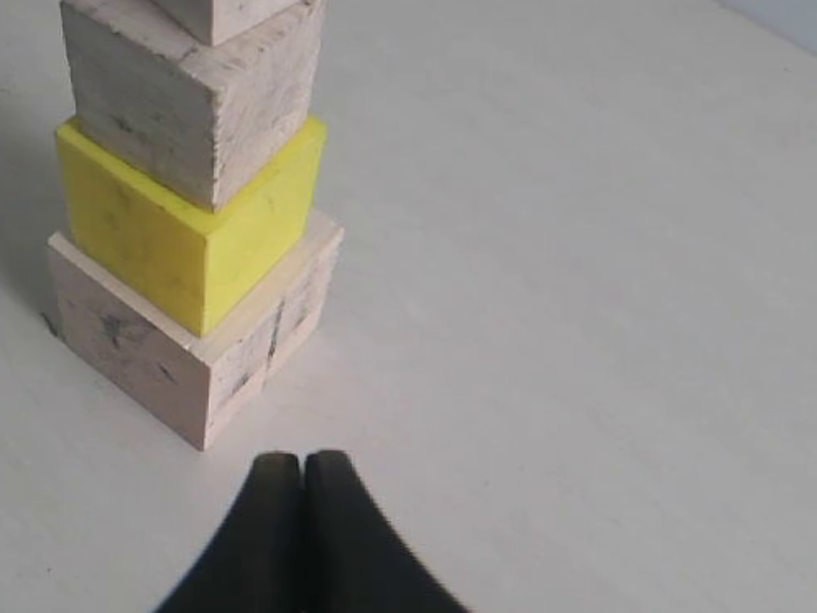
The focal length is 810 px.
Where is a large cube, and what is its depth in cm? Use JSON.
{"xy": [198, 114], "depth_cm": 20.2}
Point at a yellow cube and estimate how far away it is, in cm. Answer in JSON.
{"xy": [193, 260], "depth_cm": 24.3}
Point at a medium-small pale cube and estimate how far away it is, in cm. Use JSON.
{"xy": [189, 380], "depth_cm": 29.2}
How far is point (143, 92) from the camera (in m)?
0.209
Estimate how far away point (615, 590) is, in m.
0.326
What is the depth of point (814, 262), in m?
0.441
